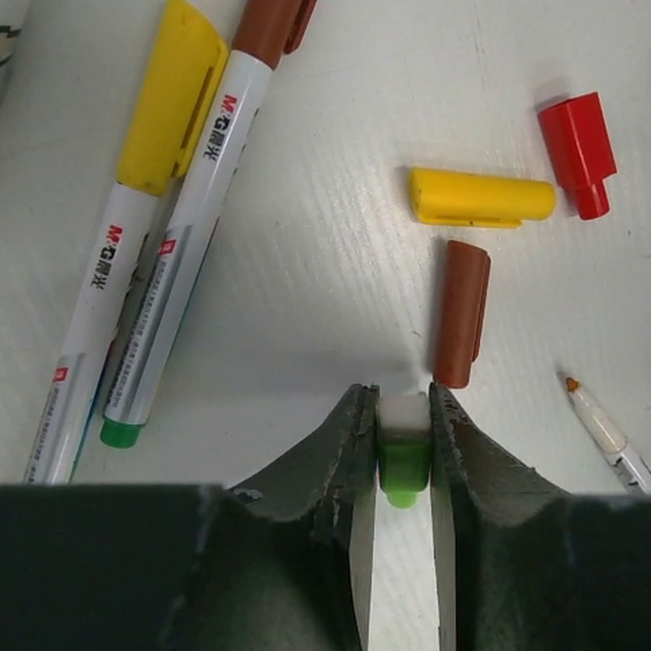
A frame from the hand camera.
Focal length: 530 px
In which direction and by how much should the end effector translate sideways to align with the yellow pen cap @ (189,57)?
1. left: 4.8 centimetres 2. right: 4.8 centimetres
1.
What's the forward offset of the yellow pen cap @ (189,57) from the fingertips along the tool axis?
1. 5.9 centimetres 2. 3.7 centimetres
2.
